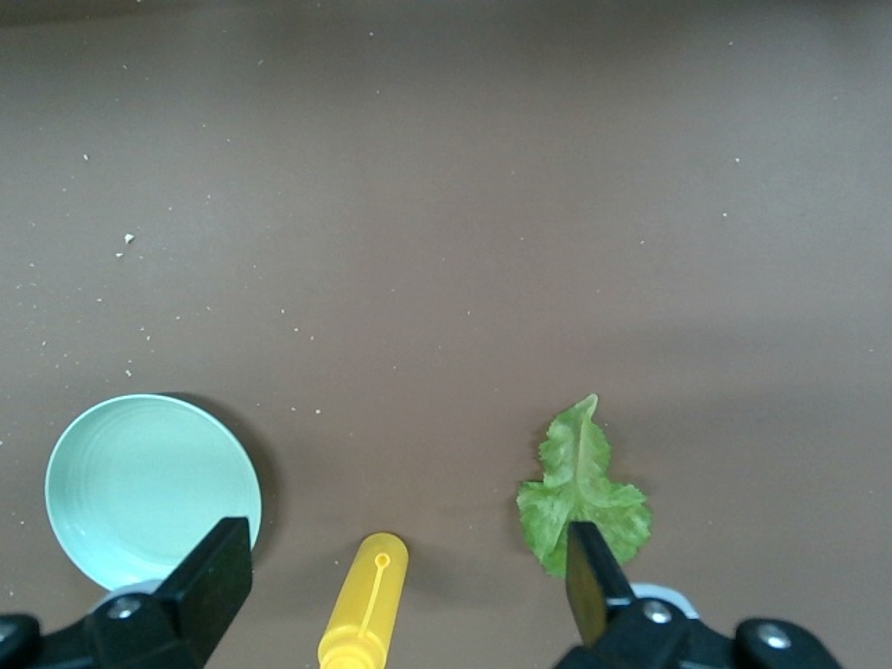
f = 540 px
left or right the yellow squeeze bottle at 357,634: left
estimated depth of the green lettuce leaf at 574,491: 0.479 metres
Euclidean distance to the mint-green plate at 147,470 from fingertips: 0.434 metres
lateral correction for the green lettuce leaf at 574,491: right
depth at the yellow squeeze bottle at 357,634: 0.366 metres
